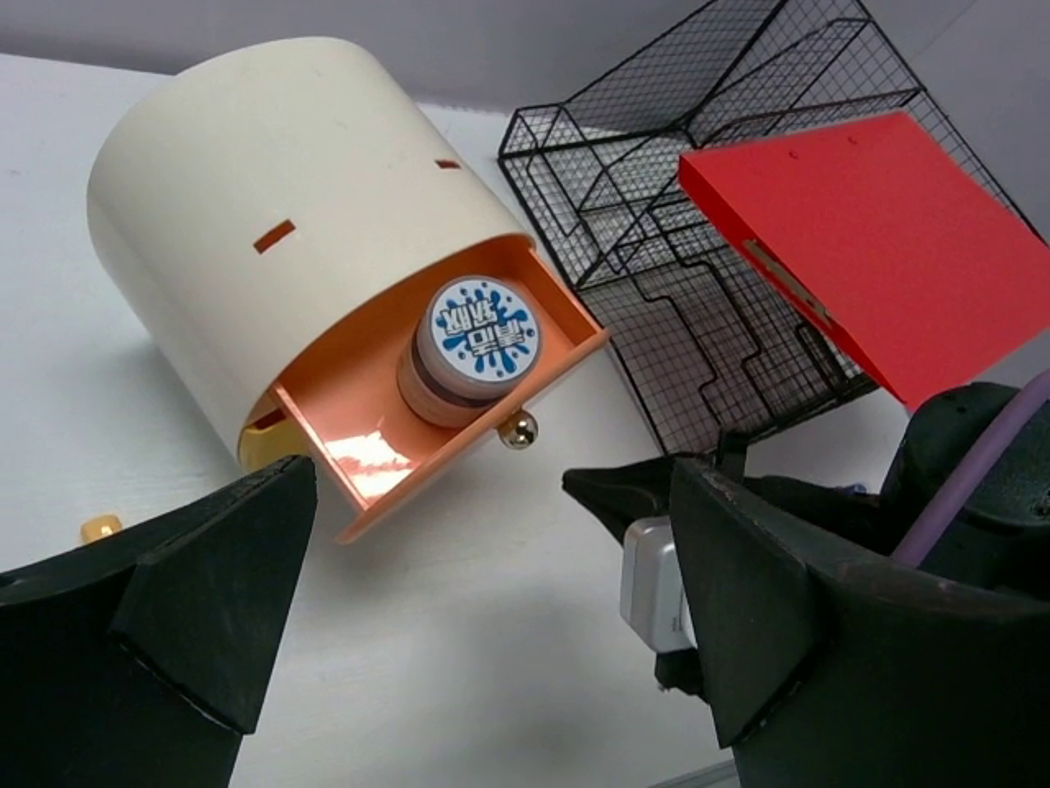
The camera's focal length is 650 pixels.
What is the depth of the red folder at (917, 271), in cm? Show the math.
True span ≈ 24.0 cm
Endpoints: (775, 138), (1005, 354)
Span in the image = √((1005 − 775)² + (354 − 138)²) = 316 px
Depth = focal length × true span / span in the image = 650 × 24.0 / 316 = 49.4 cm
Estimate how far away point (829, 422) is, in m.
0.744
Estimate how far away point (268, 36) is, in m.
0.615
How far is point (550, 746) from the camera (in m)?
0.505
